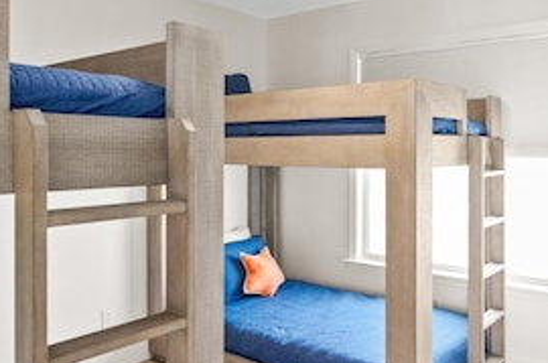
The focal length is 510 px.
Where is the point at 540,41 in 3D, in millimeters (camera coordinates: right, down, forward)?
(1681, -879, 2948)

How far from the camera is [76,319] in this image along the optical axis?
3483mm

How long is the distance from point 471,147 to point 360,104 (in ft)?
2.72

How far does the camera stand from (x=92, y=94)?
141cm

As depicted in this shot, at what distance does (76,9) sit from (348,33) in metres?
1.88

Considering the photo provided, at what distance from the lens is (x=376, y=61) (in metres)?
3.80

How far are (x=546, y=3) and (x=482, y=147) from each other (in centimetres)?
100

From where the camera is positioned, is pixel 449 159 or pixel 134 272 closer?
pixel 449 159

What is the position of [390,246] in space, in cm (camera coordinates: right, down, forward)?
(60, 32, 253)

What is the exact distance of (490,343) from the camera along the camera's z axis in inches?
128

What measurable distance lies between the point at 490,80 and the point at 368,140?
4.12ft

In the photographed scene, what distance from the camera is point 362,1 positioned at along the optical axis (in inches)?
149

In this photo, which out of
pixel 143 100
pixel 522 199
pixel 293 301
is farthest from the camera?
pixel 293 301

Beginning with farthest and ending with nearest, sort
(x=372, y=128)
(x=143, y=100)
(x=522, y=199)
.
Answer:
1. (x=522, y=199)
2. (x=372, y=128)
3. (x=143, y=100)

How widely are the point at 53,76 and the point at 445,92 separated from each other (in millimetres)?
1885

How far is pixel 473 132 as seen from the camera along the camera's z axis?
9.66ft

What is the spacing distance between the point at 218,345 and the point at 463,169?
8.37ft

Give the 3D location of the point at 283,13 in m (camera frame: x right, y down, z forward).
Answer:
(0.10, -1.44, 4.29)

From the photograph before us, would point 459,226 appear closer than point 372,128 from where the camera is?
No

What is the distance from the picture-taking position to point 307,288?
13.2ft

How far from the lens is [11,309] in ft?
10.6

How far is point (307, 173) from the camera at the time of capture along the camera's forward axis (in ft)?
13.9

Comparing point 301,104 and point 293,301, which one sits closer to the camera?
point 301,104
